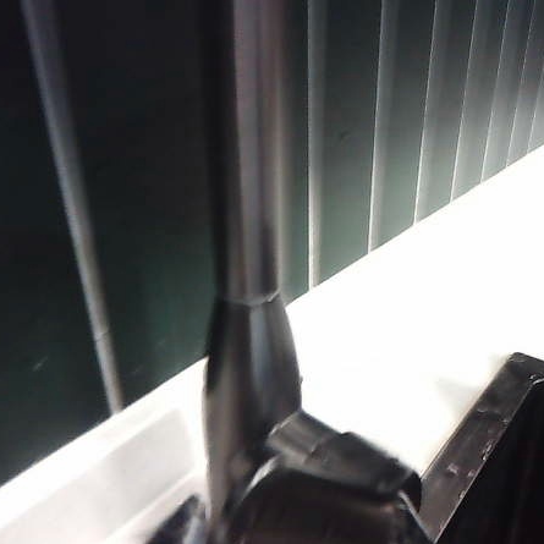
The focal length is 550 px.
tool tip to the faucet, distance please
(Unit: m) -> Around 0.051 m to the faucet.
